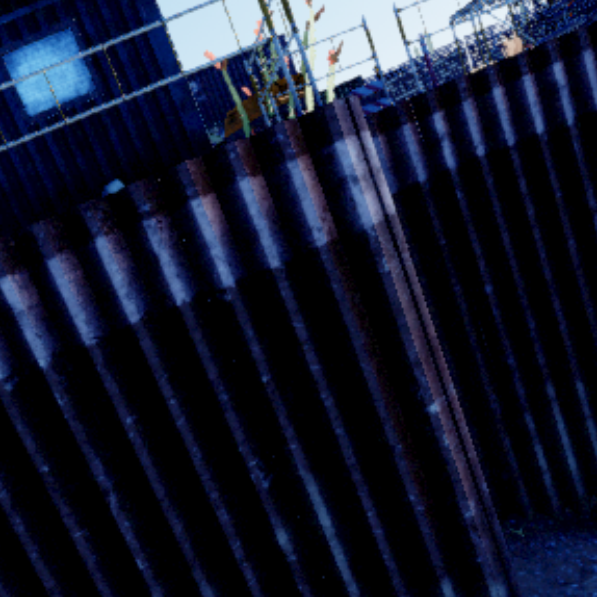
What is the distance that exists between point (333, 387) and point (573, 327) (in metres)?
6.44

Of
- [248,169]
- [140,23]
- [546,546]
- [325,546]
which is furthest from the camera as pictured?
[546,546]

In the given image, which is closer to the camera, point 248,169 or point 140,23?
point 248,169

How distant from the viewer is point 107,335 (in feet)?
21.7

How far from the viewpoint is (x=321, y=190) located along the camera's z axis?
684cm

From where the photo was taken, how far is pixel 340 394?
7027 mm

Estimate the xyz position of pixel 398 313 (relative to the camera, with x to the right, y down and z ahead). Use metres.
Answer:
(1.00, 0.19, 6.94)

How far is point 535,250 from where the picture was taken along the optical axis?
11396 mm

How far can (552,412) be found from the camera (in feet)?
38.5

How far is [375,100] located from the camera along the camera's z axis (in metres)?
14.7

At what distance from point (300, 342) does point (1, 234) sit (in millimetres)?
4503

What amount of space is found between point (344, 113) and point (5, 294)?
146 inches

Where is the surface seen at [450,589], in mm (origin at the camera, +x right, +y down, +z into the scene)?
(1716, 3338, 7349)

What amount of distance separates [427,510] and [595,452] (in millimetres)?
6025

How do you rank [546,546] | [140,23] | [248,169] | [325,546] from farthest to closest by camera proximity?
[546,546] → [140,23] → [325,546] → [248,169]

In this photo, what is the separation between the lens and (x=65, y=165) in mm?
8682

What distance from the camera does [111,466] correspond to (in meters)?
6.70

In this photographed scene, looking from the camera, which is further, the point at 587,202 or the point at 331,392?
the point at 587,202

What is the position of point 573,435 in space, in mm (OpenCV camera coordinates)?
(4834, 2506, 11971)

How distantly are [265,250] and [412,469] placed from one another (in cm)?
286

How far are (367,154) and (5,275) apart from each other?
3727mm

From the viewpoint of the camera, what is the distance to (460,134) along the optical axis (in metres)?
11.1
